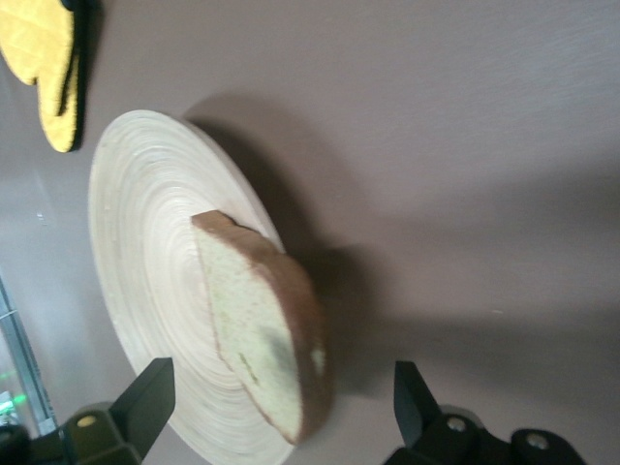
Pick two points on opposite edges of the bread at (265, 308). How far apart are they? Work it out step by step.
Physical size ≈ 11.6 cm
Endpoints: (247, 228), (296, 444)
Apparent size = √((296 − 247)² + (444 − 228)²) = 221 px
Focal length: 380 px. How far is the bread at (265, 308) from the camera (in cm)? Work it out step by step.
Depth = focal length × physical size ÷ apparent size = 380 × 11.6 ÷ 221 = 19.9 cm
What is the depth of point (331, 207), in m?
0.23
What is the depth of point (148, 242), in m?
0.37
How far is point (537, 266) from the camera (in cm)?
15.7
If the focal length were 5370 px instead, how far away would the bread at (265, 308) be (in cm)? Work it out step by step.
Depth = focal length × physical size ÷ apparent size = 5370 × 11.6 ÷ 221 = 281.9 cm
